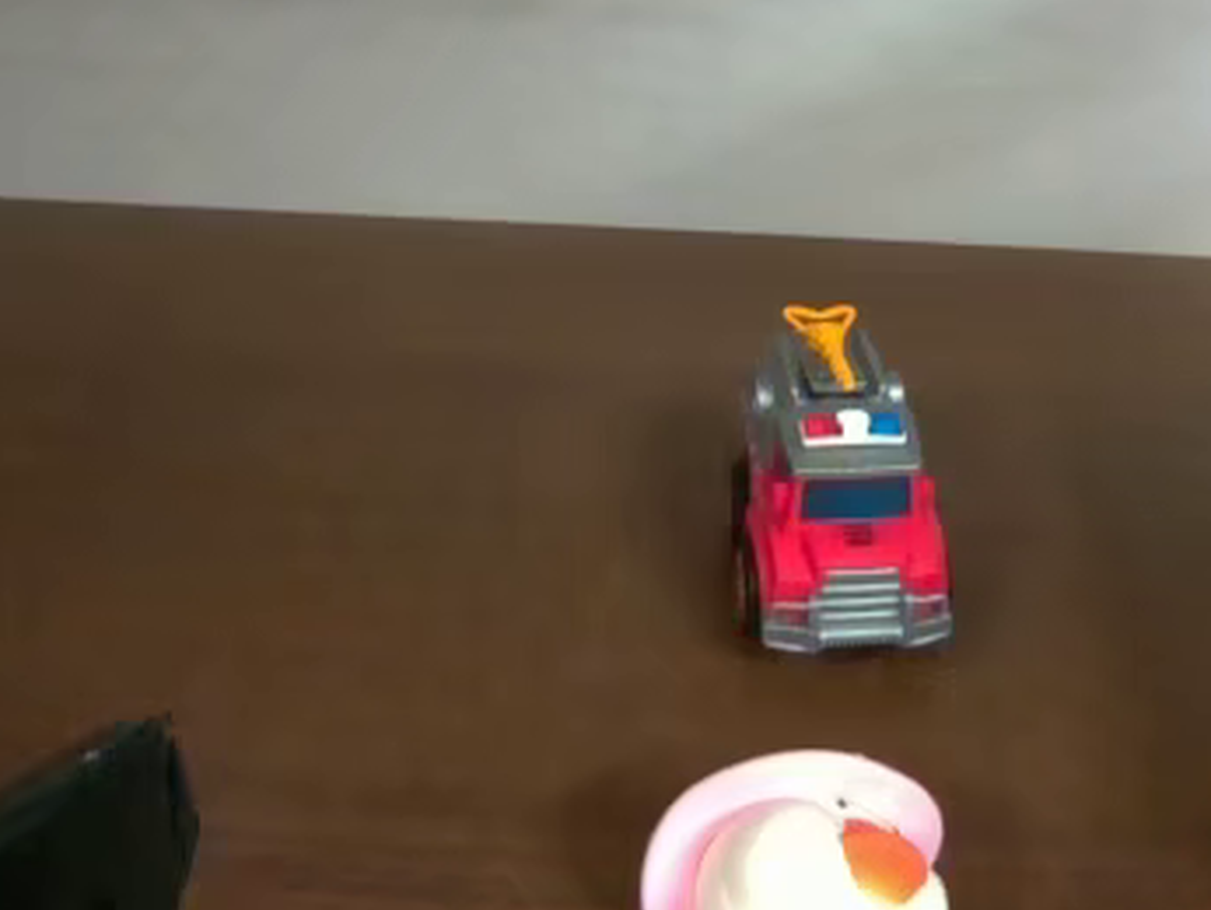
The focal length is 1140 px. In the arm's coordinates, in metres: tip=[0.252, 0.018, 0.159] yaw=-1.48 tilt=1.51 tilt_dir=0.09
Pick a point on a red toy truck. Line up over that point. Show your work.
Red toy truck: at (845, 561)
Going straight down, the gripper lands: below the image
Offset right in the image ~ 0.036 m
Offset up in the image ~ 0.198 m
Image right, in the arm's axes = (cos(yaw), sin(yaw)) = (cos(-1.48), sin(-1.48)) = (0.091, -0.996)
Image up, in the arm's axes = (-sin(yaw), cos(yaw)) = (0.996, 0.091)
Move = offset right * image right + offset up * image up = 0.036 * (0.091, -0.996) + 0.198 * (0.996, 0.091) = (0.200, -0.018) m
New position = tip + move = (0.252, 0.018) + (0.200, -0.018) = (0.452, 0.000) m
Length of the move = sqrt(0.200**2 + (-0.018)**2) = 0.201 m
Lined up to begin with (within 0.02 m)? 0.201 >= 0.02, so no
